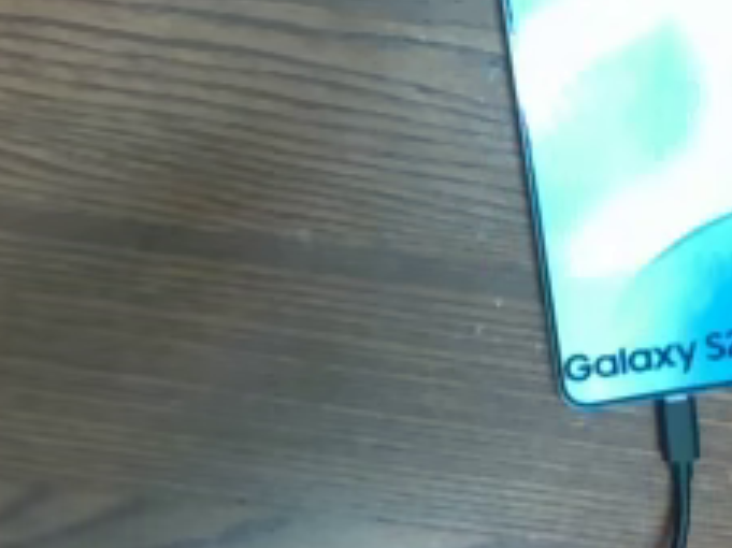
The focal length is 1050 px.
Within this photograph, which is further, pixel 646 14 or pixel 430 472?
pixel 430 472

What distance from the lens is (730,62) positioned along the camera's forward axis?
319mm

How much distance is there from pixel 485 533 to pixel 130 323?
136 mm

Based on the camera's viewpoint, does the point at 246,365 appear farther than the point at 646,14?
Yes

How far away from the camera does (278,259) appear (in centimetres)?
33.8

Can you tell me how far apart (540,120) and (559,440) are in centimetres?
10.5

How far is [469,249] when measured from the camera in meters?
0.337

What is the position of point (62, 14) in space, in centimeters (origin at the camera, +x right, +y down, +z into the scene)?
(-9.5, -8.1, 32.6)

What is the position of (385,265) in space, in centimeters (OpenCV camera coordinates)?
(0.6, -0.3, 33.8)

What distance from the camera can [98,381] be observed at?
34.4cm

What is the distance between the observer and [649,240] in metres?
0.328

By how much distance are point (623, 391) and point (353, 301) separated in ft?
0.300

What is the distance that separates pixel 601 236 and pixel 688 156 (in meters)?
0.037

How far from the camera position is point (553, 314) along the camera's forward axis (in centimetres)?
33.4

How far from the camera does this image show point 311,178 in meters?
0.334

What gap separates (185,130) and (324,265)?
61mm

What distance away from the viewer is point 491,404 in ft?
1.132

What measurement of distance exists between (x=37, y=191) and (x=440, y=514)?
0.552 feet

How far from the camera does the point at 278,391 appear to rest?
345 mm

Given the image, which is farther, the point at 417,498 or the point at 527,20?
the point at 417,498

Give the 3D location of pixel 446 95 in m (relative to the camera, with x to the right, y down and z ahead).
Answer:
(0.026, -0.057, 0.330)
